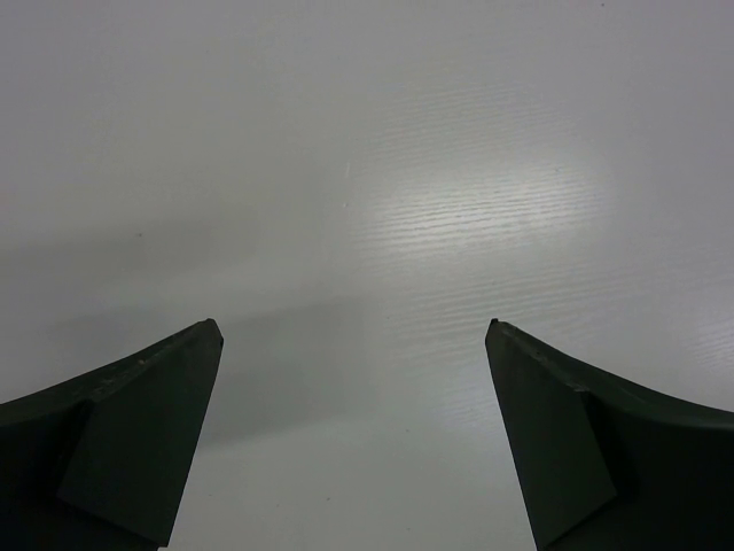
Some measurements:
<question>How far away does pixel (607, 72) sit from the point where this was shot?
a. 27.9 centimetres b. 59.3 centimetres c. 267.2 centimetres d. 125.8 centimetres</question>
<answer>a</answer>
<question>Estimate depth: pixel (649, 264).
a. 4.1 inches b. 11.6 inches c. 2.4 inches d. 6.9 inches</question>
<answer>b</answer>
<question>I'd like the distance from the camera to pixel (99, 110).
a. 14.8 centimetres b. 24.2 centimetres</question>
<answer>b</answer>
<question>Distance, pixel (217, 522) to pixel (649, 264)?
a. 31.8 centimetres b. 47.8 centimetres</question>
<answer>a</answer>
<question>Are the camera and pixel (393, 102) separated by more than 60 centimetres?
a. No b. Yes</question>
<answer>a</answer>
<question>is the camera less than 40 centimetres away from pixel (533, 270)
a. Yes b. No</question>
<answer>a</answer>
